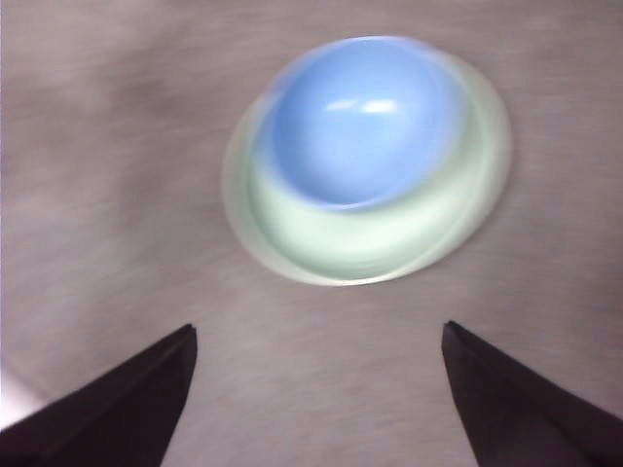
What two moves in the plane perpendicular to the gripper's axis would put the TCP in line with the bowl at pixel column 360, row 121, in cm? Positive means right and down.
3.4, -2.6
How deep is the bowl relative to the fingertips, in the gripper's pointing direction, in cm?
27.4
